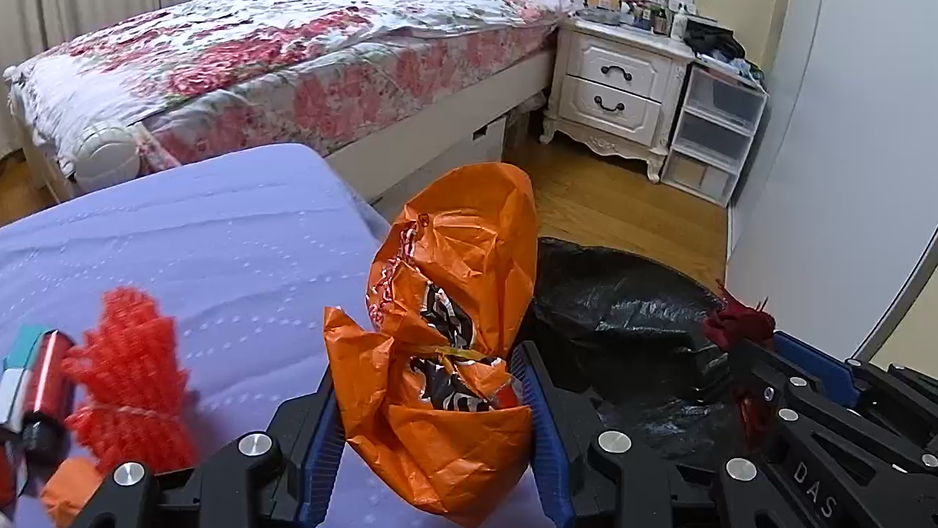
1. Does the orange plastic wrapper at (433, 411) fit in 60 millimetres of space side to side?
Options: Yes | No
Yes
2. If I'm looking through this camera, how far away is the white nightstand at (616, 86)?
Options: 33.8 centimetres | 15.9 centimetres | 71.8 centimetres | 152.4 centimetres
152.4 centimetres
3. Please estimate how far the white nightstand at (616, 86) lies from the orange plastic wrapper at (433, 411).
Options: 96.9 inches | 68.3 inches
68.3 inches
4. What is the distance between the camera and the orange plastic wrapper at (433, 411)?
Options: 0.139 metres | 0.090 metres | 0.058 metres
0.090 metres
